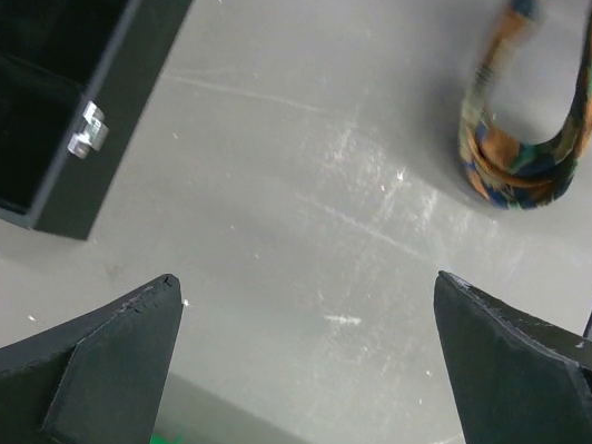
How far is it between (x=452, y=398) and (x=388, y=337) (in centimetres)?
6.6

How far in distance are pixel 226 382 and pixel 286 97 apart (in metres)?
0.217

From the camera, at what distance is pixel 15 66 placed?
0.267m

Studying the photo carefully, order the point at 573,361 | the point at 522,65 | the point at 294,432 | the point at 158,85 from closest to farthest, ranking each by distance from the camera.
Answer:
the point at 573,361
the point at 294,432
the point at 158,85
the point at 522,65

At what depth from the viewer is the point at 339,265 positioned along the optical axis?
0.324 m

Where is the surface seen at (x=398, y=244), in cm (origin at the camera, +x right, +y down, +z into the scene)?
(7.8, 1.7, 33.0)

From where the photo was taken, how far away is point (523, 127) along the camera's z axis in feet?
1.146

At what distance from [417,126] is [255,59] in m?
0.138

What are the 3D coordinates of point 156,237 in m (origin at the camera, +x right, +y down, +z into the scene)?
(-0.102, 0.011, 0.317)

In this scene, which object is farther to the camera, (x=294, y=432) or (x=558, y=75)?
(x=558, y=75)

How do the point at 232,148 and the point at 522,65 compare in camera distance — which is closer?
the point at 232,148

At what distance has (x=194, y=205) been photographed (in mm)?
322

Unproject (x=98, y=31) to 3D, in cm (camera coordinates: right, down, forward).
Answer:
(-14.7, -14.2, 32.5)

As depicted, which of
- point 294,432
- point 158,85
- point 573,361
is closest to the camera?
point 573,361

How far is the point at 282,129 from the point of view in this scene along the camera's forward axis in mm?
334

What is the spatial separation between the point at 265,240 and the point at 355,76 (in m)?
0.149

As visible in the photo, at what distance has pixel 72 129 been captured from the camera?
24.6cm

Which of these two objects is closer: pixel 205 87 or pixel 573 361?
pixel 573 361

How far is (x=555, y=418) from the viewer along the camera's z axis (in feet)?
0.242

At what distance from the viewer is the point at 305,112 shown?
33.7 centimetres

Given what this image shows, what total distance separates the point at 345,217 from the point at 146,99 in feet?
0.567

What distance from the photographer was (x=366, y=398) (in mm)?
313

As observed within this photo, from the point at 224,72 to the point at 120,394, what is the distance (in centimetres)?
28.2
